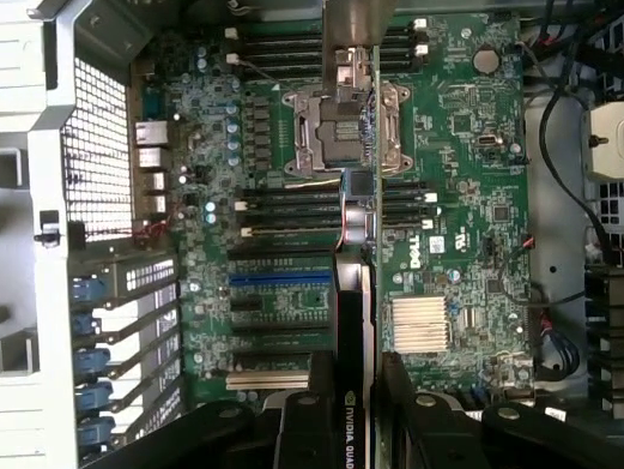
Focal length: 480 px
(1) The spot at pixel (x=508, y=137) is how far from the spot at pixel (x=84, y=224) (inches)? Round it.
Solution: The distance is about 12 inches.
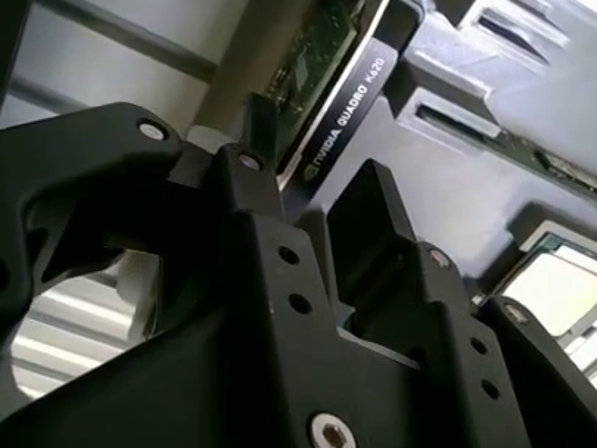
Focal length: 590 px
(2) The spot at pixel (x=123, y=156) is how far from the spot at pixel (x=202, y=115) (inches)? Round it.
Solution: The distance is about 5 inches.
